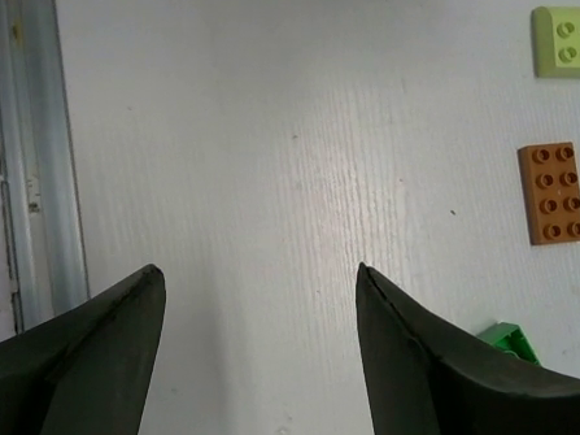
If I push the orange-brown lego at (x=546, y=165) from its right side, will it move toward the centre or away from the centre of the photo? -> toward the centre
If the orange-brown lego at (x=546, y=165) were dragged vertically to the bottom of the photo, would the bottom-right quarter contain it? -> yes
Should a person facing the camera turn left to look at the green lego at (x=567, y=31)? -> yes
